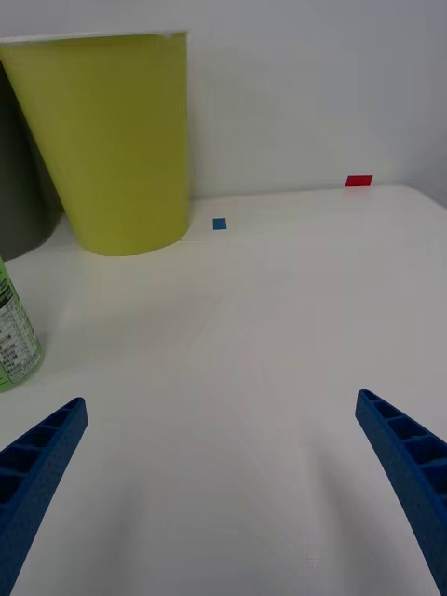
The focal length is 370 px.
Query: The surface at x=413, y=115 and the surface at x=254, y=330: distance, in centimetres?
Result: 46.5 cm
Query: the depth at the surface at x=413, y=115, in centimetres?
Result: 55.6 cm
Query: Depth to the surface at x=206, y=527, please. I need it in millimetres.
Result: 201 mm
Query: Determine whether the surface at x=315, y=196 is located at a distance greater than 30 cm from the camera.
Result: yes
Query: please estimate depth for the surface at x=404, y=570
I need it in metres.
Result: 0.180 m
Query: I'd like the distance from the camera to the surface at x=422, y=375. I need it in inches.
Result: 11.0 in
